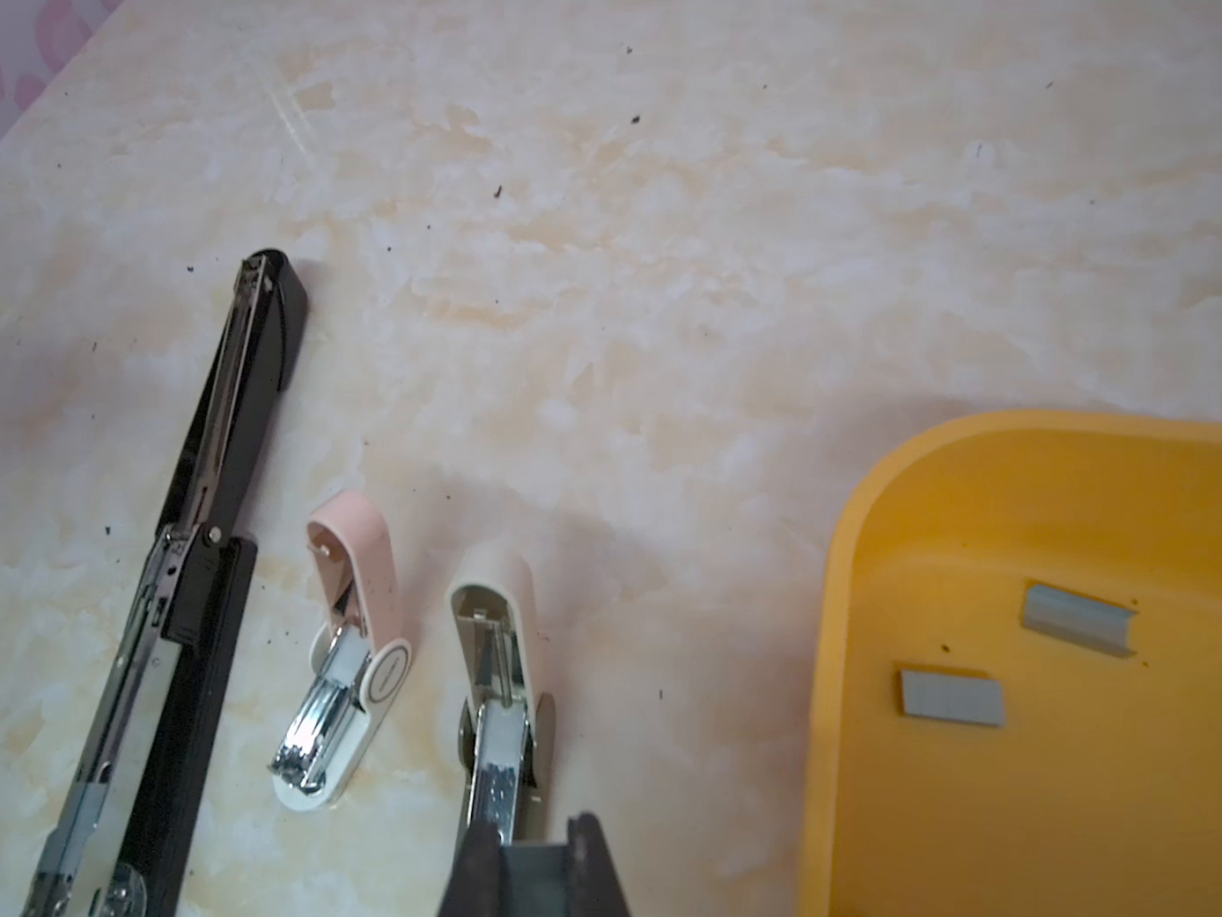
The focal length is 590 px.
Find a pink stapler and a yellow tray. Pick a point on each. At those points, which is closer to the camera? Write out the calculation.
Pink stapler: at (358, 657), depth ≈ 21.1 cm
Yellow tray: at (1109, 870), depth ≈ 16.1 cm
Compare the depths: 16.1 < 21.1
Answer: yellow tray
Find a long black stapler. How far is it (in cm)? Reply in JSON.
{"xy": [100, 906], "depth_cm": 19.3}
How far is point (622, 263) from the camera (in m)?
0.282
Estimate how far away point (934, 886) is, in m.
0.167
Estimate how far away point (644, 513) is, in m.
0.232
